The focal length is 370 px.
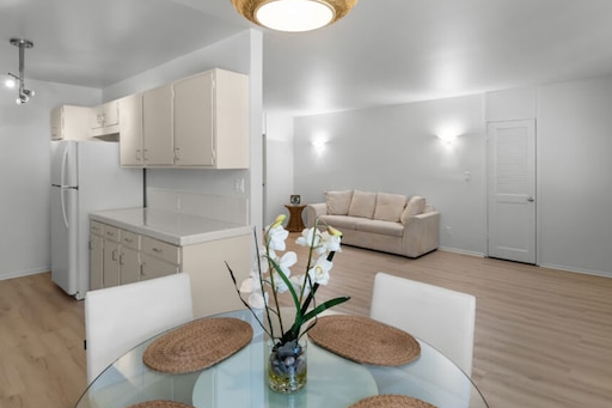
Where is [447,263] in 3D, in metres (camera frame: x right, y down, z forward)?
(1.99, 0.84, 5.35)

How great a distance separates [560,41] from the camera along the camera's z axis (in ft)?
11.0

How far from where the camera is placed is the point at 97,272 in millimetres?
3567

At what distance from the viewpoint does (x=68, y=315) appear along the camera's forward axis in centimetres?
328

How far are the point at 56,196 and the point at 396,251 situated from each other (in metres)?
4.56

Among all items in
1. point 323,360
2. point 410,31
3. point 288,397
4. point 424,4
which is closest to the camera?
point 288,397

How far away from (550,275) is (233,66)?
15.0ft

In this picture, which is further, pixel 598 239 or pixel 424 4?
pixel 598 239

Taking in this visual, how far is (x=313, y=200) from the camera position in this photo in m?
7.94

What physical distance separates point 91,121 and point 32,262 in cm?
189

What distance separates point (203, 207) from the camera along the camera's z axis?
338 cm

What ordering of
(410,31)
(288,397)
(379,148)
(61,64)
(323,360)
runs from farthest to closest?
(379,148) > (61,64) > (410,31) > (323,360) > (288,397)

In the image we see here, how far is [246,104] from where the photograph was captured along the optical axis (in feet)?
9.46

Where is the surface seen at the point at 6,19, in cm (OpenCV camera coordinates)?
(-222, -136, 257)

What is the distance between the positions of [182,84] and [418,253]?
4.21 metres

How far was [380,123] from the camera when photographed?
6.75 meters

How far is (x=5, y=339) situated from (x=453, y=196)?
19.0 ft

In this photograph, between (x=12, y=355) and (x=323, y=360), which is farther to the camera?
(x=12, y=355)

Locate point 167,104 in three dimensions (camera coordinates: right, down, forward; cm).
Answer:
(-121, -87, 313)

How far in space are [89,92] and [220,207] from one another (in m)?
3.03

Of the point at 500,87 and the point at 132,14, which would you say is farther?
the point at 500,87

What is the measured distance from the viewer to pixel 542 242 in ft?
17.1

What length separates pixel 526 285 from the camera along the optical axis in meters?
4.44
